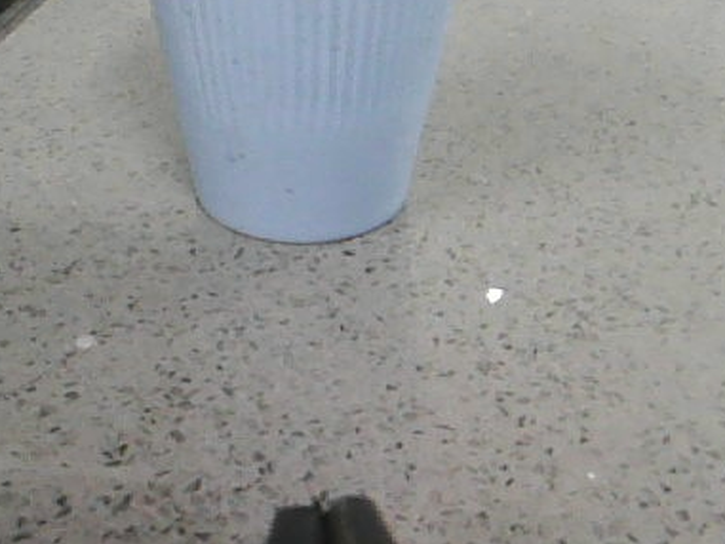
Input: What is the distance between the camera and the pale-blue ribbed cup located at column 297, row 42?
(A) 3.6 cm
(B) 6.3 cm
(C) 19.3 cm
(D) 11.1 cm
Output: (C)
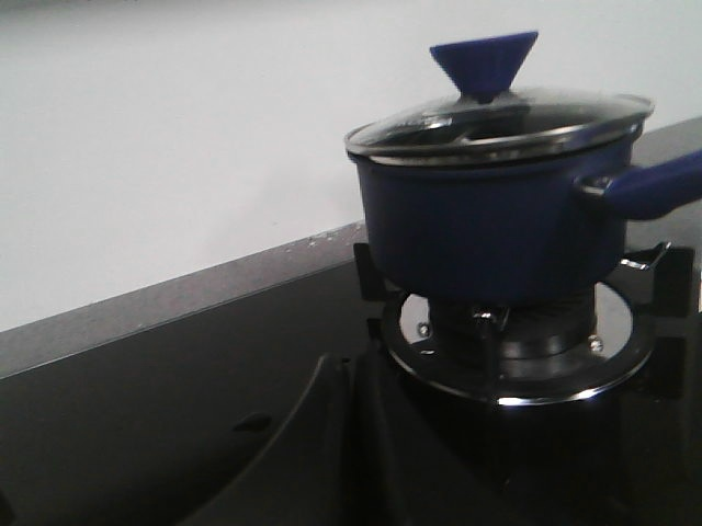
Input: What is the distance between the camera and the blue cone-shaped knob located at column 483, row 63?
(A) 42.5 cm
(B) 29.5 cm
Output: (B)
